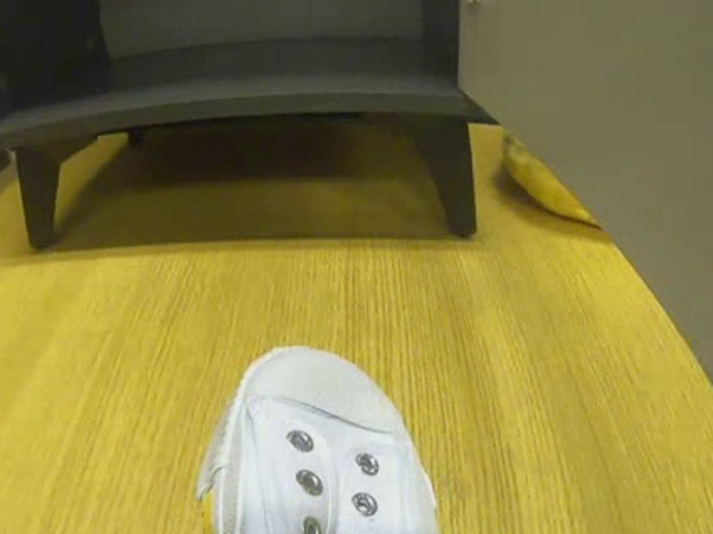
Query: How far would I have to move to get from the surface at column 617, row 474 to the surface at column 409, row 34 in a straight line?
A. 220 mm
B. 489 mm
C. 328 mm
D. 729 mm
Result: B
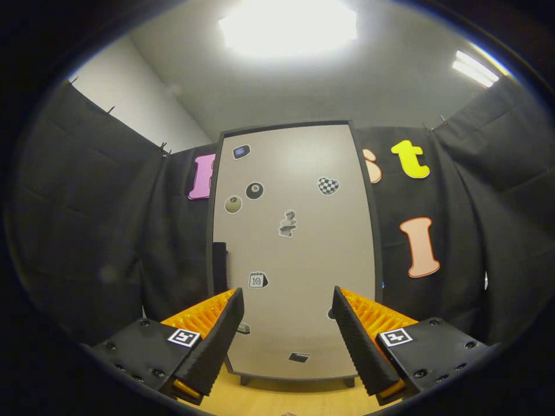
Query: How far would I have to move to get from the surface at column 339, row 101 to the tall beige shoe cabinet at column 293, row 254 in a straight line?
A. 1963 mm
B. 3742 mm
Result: A
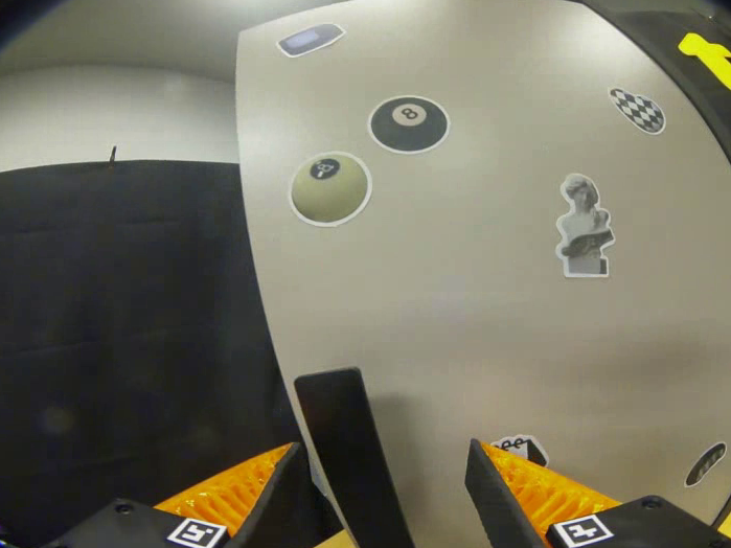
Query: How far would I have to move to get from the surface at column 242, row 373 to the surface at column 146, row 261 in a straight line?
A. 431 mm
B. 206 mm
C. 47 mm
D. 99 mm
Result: A
